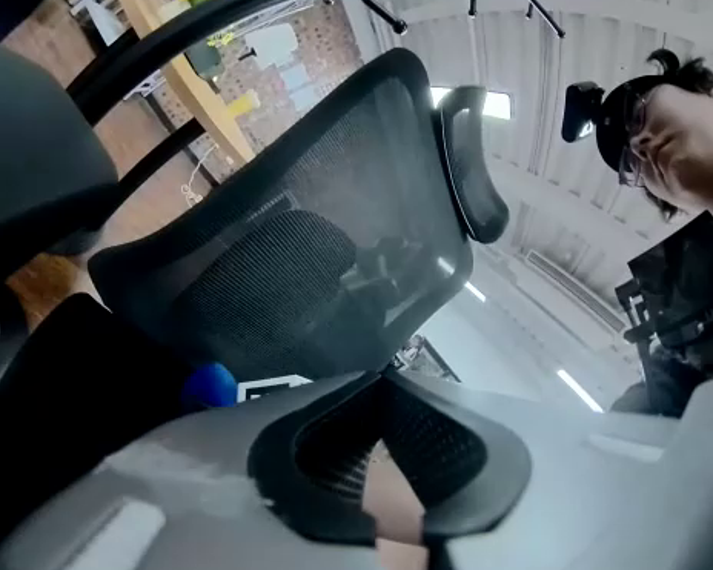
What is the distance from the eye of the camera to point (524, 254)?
7.819 ft

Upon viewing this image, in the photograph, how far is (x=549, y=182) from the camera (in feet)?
5.263

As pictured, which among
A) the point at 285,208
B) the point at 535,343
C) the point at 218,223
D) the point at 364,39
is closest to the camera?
the point at 218,223

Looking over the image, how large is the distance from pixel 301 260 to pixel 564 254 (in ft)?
9.161

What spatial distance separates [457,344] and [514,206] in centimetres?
238.6

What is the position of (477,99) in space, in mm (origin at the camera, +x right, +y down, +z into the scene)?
(214, -328, 301)

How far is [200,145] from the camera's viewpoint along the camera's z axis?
1.764m

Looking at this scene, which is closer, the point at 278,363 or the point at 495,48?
the point at 278,363

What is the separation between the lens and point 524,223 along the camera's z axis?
7.121ft

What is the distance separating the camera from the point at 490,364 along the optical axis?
10.796 feet

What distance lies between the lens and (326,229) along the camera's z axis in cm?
28.4

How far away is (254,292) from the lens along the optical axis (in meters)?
0.265

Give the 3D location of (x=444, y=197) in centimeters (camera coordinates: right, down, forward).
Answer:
(16.7, -16.3, 39.7)

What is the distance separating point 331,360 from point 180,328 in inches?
9.03

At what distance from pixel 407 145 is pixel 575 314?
2611mm

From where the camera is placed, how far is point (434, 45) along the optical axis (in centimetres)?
145.5

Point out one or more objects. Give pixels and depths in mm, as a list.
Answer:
- backrest (277, 254): 260 mm

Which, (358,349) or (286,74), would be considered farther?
(286,74)
